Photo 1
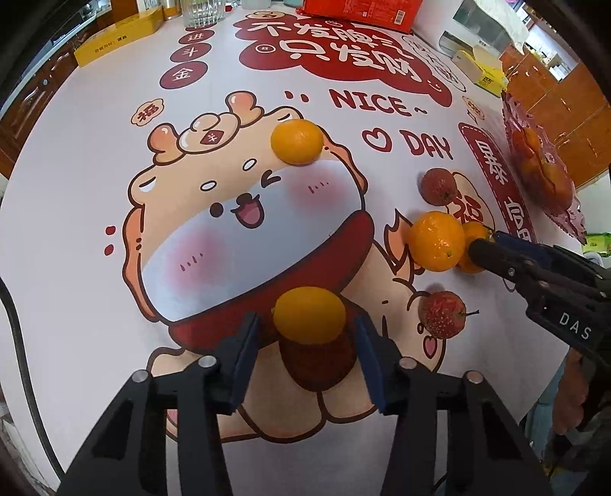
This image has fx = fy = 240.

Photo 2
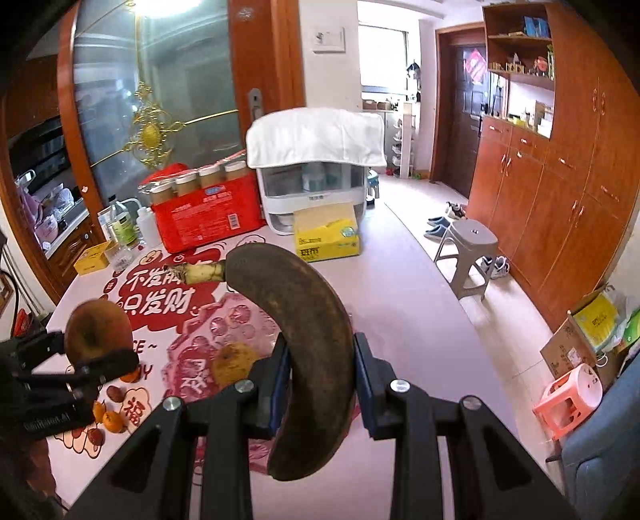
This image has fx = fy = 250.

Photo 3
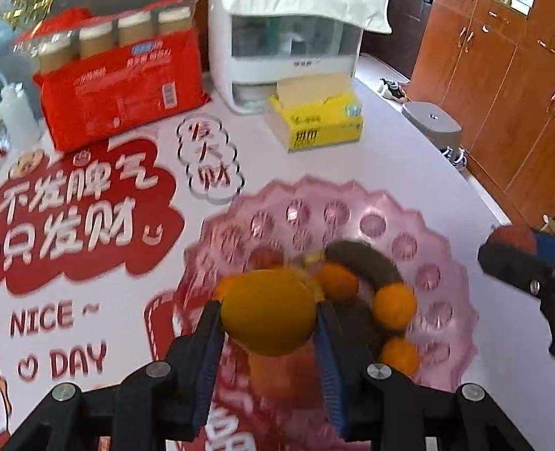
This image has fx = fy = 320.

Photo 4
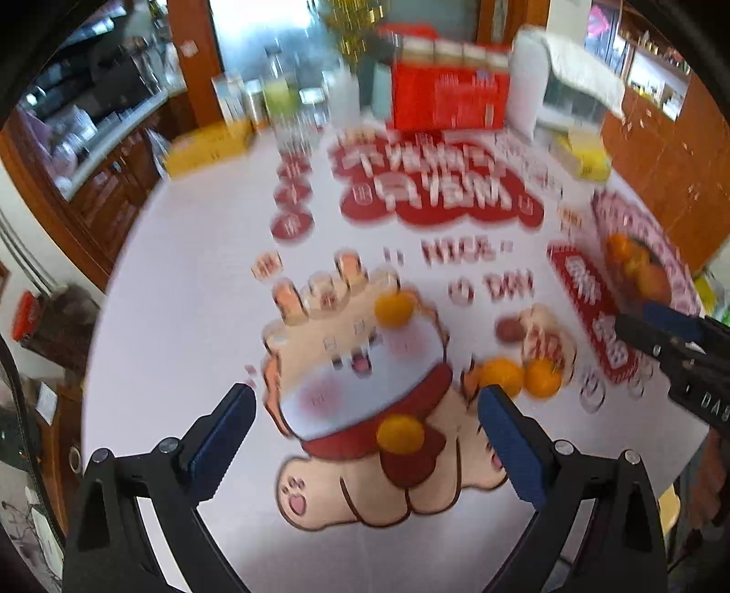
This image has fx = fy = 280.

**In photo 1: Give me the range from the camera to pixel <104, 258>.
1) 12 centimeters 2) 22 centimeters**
1) 12 centimeters

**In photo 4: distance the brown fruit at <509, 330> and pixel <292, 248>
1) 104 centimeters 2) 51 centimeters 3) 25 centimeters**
3) 25 centimeters

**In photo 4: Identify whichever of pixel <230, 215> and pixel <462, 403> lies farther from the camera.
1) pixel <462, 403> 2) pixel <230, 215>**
2) pixel <230, 215>

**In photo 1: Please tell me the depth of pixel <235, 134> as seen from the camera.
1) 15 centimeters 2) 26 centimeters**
1) 15 centimeters

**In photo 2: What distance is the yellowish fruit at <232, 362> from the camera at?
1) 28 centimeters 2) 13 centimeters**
1) 28 centimeters

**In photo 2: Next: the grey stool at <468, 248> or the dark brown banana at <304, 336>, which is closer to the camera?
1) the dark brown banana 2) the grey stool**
1) the dark brown banana

